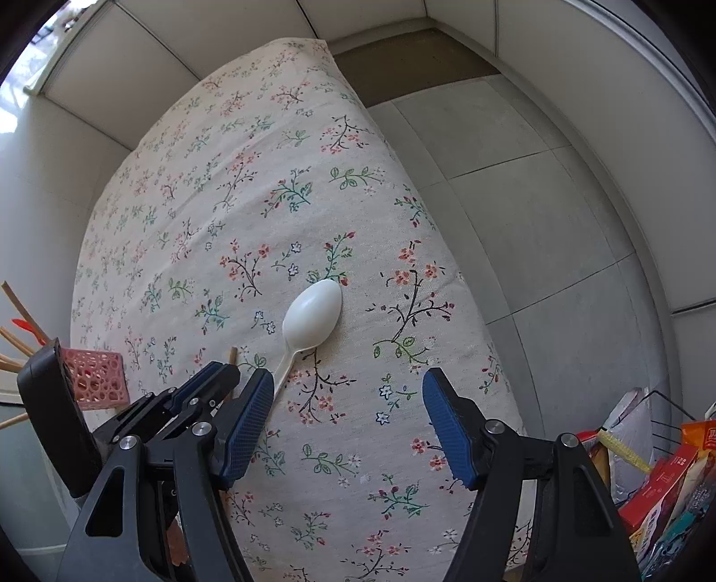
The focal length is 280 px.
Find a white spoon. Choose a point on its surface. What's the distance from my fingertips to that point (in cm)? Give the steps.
Where the fingertips would meet: pixel (351, 377), depth: about 12.9 cm
White spoon: pixel (312, 316), depth: about 18.2 cm
Ahead = object depth - fingertip depth = 18.2 - 12.9 = 5.3 cm
Right of the fingertips: about -2.6 cm
Down from the fingertips: about -2.7 cm
Total distance = sqrt(ahead^2 + right^2 + down^2) = sqrt(5.3^2 + (-2.6)^2 + (-2.7)^2) = 6.5 cm
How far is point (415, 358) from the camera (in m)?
0.170
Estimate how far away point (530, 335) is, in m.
0.419
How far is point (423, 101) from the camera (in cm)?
56.1
